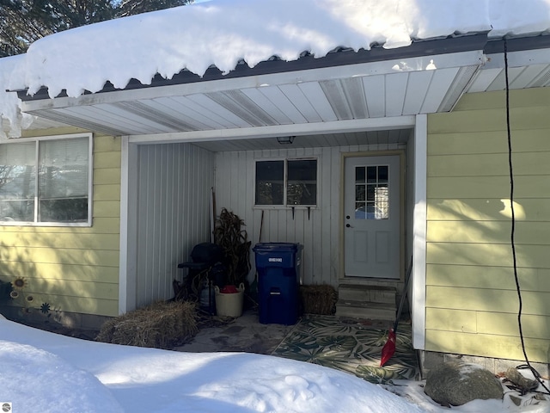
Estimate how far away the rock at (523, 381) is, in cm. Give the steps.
Edges: (505, 371), (537, 388)
Physical size ≈ 28.3 cm
Size in the image = √((537 − 505)² + (388 − 371)²) = 36 px
Focal length ≈ 370 px
Distance from the camera = focal length × physical size ÷ size in the image = 370 × 28.3 ÷ 36 = 290.9 cm
